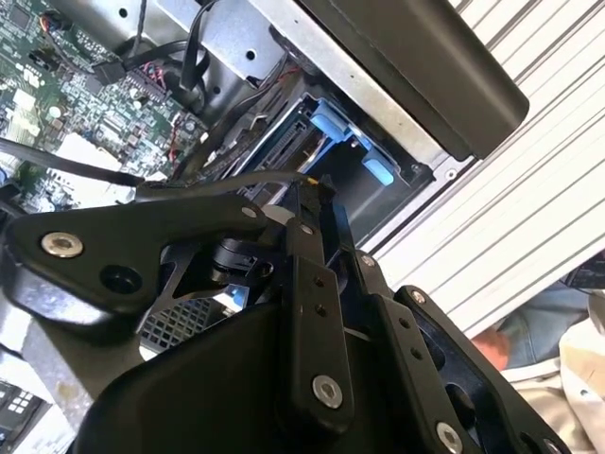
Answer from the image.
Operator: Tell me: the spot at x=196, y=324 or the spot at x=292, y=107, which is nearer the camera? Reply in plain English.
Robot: Looks like the spot at x=292, y=107.
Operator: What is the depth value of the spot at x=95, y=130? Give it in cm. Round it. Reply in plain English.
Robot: It's roughly 30 centimetres from the lens.
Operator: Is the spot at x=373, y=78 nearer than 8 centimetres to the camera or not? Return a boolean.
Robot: False
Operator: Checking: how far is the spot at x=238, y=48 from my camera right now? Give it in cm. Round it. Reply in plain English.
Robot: The spot at x=238, y=48 sits about 20 centimetres away.
